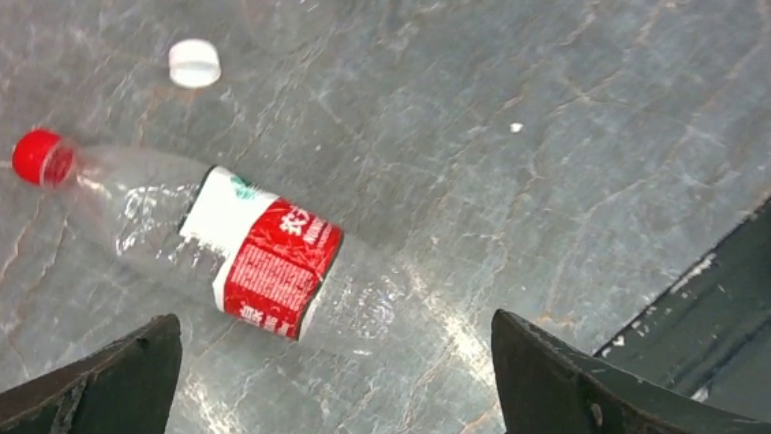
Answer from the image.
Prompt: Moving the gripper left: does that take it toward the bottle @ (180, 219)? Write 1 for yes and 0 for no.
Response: 1

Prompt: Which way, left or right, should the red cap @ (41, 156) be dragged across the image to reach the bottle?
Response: right

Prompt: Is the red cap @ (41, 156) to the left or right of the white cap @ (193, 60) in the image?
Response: left

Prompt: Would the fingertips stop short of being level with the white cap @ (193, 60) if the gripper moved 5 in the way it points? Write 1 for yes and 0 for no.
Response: 1

